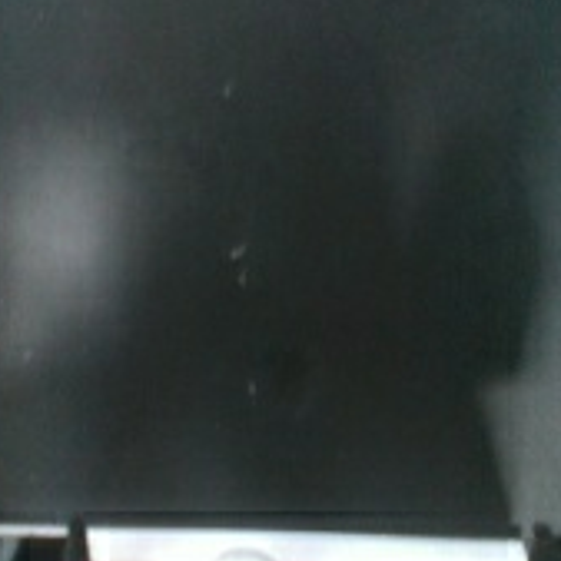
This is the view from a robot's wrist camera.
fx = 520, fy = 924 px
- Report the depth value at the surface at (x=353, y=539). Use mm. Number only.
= 97
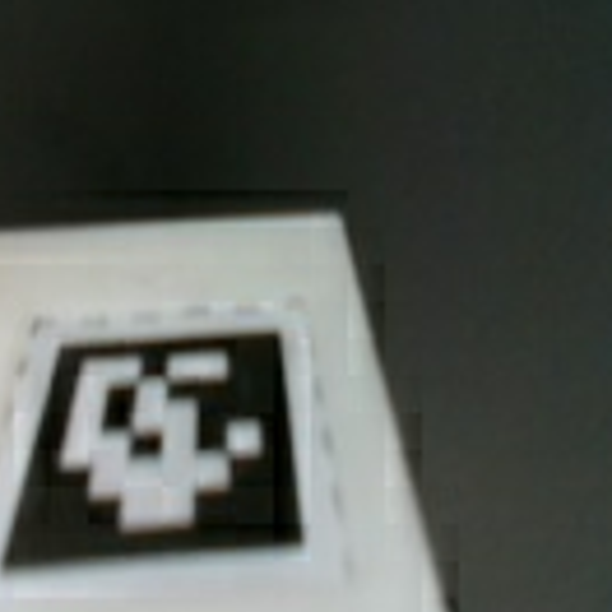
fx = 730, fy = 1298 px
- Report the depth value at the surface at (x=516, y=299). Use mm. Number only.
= 143
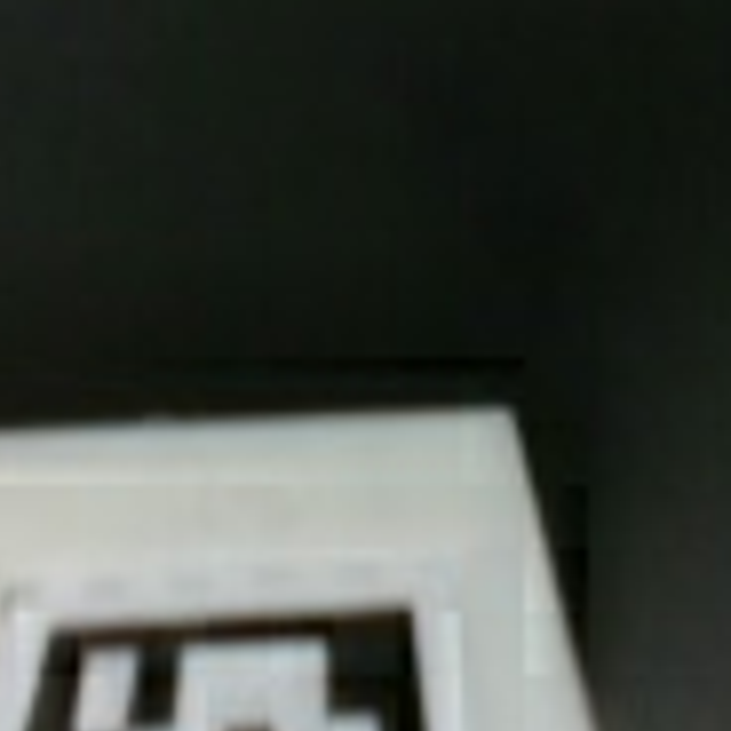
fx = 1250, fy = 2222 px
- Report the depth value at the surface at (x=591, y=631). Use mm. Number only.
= 99
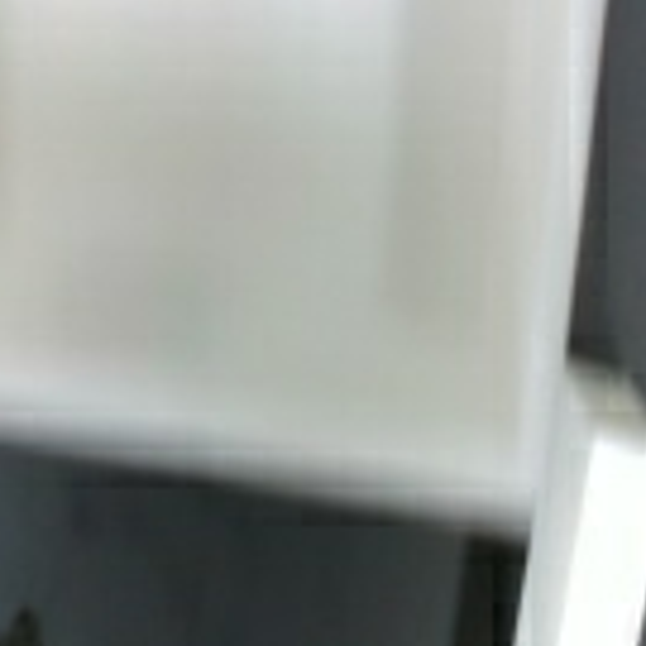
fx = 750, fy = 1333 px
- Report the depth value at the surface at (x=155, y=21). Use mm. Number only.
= 208
